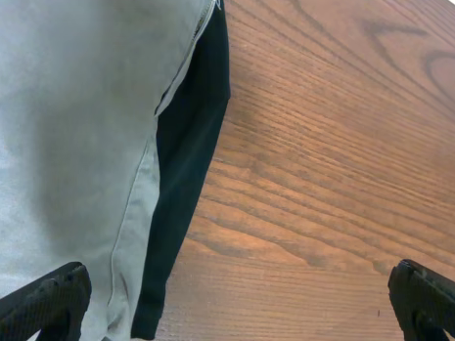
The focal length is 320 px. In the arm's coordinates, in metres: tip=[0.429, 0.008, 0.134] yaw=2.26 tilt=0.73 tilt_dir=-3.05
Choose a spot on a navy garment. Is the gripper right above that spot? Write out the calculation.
Navy garment: at (192, 117)
Spot straight below the gripper: (151, 237)
Error right in the picture ≈ 0.024 m
Error up in the picture ≈ 0.085 m
Picture right, in the arm's axes = (cos(yaw), sin(yaw)) = (cos(2.26), sin(2.26)) = (-0.636, 0.772)
Picture up, in the arm's axes = (-sin(yaw), cos(yaw)) = (-0.772, -0.636)
Move = error right · picture right + error up · picture up = 0.024 · (-0.636, 0.772) + 0.085 · (-0.772, -0.636) = (-0.081, -0.036) m
Goal = tip + move = (0.429, 0.008) + (-0.081, -0.036) = (0.348, -0.028) m
Length of the move = √((-0.081)² + (-0.036)²) = 0.089 m
Lined up (within 0.02 m)? 0.089 ≥ 0.02, so no
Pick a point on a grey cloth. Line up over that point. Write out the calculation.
Grey cloth: at (57, 63)
Spot straight below the gripper: (151, 237)
Error right in the picture ≈ -0.062 m
Error up in the picture ≈ 0.103 m
Picture right, in the arm's axes = (cos(yaw), sin(yaw)) = (cos(2.26), sin(2.26)) = (-0.636, 0.772)
Picture up, in the arm's axes = (-sin(yaw), cos(yaw)) = (-0.772, -0.636)
Move = error right · picture right + error up · picture up = -0.062 · (-0.636, 0.772) + 0.103 · (-0.772, -0.636) = (-0.040, -0.113) m
Goal = tip + move = (0.429, 0.008) + (-0.040, -0.113) = (0.389, -0.105) m
Length of the move = √((-0.040)² + (-0.113)²) = 0.120 m
Lined up to begin with (within 0.02 m)? 0.120 ≥ 0.02, so no
